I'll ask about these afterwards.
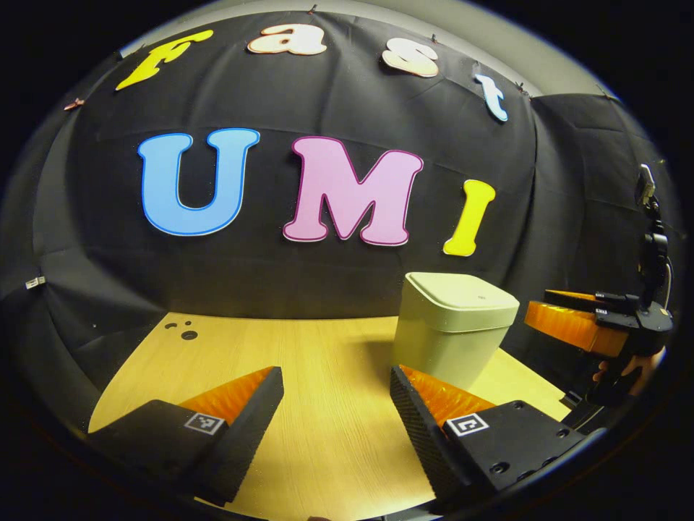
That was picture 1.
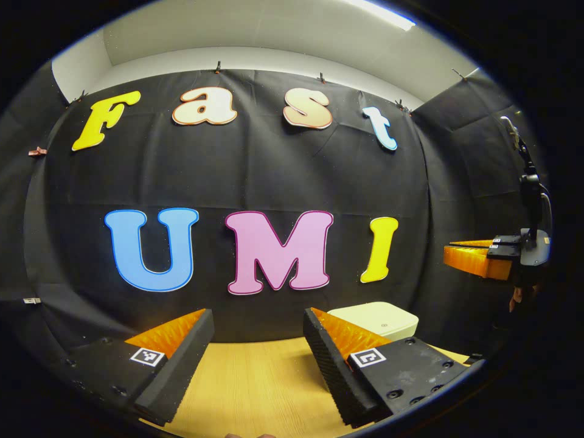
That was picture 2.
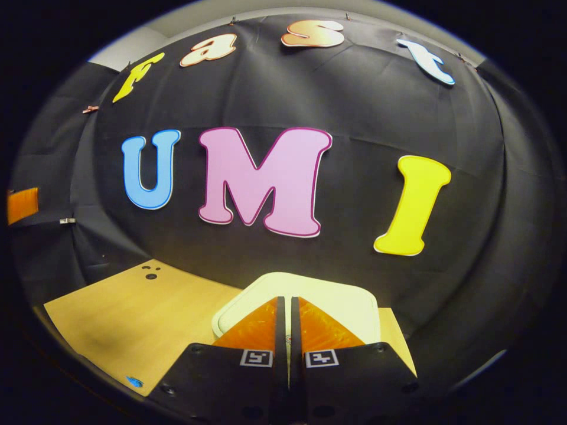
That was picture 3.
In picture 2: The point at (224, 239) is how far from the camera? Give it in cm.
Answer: Around 55.8 centimeters.
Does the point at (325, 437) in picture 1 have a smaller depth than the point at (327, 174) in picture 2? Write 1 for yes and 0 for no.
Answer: 1
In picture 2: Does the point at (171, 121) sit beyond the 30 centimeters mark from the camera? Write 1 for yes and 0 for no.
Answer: 1
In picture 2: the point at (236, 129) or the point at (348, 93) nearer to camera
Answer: The point at (236, 129).
